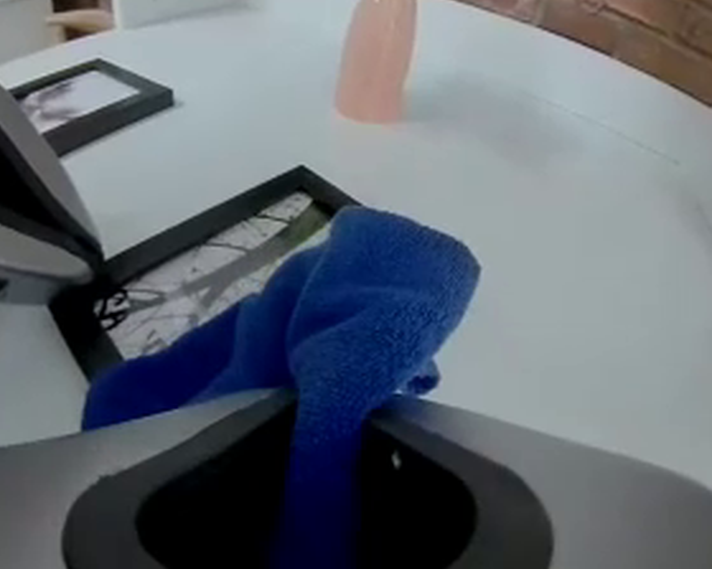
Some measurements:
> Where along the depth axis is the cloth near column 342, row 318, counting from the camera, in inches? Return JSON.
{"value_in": 4.4}
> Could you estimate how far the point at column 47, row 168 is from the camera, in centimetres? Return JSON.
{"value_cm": 11.5}
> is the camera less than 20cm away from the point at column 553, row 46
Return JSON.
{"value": false}
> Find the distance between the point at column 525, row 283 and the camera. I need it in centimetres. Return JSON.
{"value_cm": 21.3}
